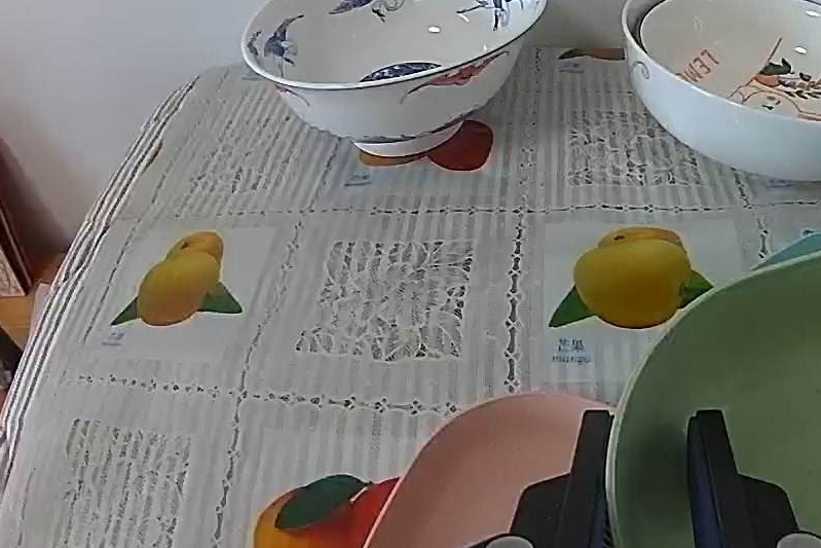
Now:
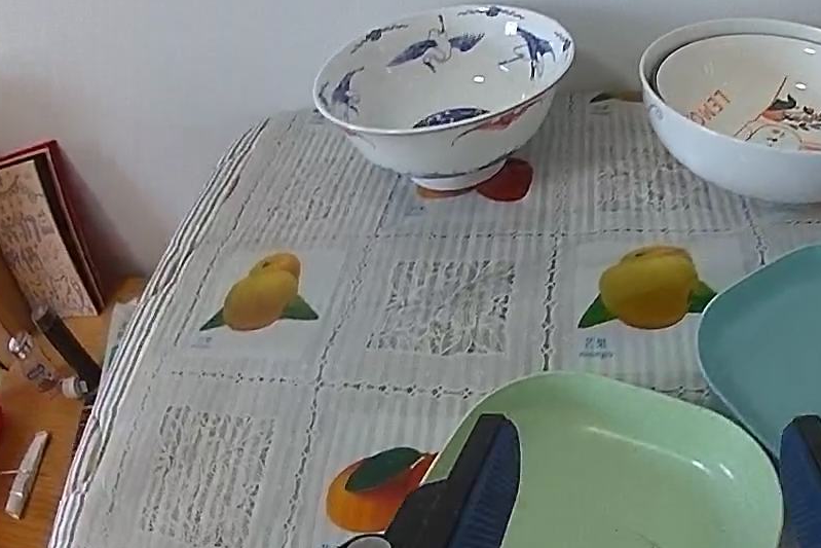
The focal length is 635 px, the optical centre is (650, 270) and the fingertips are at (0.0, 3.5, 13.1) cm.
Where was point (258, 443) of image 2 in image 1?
[174, 466]
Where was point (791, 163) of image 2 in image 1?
[793, 136]
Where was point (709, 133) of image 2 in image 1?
[703, 95]
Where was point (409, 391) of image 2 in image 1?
[347, 404]
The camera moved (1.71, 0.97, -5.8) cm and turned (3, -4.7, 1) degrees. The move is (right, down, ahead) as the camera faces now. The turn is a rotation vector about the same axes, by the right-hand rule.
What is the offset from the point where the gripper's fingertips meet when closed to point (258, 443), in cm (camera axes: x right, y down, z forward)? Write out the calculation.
Same point in image 1: (174, 466)
Lens distortion: too large to triangulate
Depth by eye ≈ 27.9 cm
Right of the camera ≈ -20.7 cm
Down from the camera ≈ 9.1 cm
Offset = (right, down, depth) − fingertips = (-20.7, 9.1, 27.9) − (0.0, 3.5, 13.1) = (-20.7, 5.6, 14.8) cm
Is that point where the fingertips would close? no
